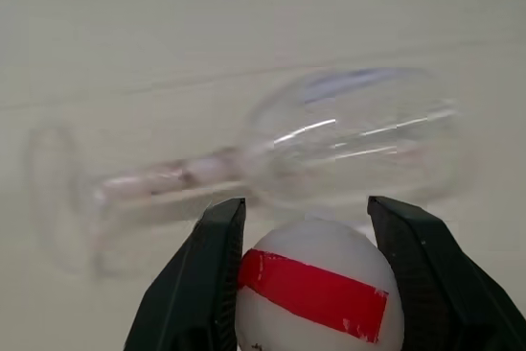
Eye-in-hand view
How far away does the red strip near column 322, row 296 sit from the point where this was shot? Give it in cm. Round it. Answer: Around 7 centimeters
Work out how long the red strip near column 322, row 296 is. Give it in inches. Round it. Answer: Around 1 inch
